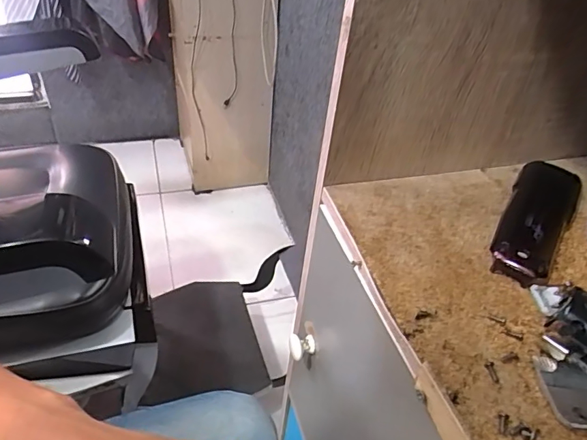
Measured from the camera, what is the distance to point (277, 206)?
1.67m

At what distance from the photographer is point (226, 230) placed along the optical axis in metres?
1.59

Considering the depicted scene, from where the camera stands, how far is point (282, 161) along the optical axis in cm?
161.5

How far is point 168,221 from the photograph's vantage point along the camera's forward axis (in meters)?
1.61

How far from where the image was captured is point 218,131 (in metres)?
1.63

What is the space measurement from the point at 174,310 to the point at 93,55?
62.3 cm

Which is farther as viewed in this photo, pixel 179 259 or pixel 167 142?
pixel 167 142

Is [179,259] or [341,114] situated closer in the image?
[341,114]

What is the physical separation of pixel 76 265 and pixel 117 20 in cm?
129.4

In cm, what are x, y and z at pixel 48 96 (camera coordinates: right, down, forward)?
(-95.3, -48.2, 171.9)

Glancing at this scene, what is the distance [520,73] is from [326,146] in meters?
0.14

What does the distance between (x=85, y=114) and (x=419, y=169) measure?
1.78 metres

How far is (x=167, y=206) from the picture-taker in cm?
168.9

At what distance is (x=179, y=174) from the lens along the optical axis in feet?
5.98

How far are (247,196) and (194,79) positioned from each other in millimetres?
483

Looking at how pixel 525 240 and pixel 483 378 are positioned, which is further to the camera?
pixel 525 240

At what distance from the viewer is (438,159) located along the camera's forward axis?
14.38 inches

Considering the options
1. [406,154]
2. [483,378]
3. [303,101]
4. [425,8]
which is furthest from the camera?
[303,101]

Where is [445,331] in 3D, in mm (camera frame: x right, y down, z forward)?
(83, 62, 262)

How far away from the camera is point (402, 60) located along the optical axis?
0.30 metres

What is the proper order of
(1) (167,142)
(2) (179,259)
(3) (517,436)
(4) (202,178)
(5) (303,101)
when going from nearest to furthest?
(3) (517,436) → (5) (303,101) → (2) (179,259) → (4) (202,178) → (1) (167,142)

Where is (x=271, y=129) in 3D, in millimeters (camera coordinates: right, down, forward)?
(-80, -327, 1653)

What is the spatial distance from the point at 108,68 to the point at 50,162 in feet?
3.40
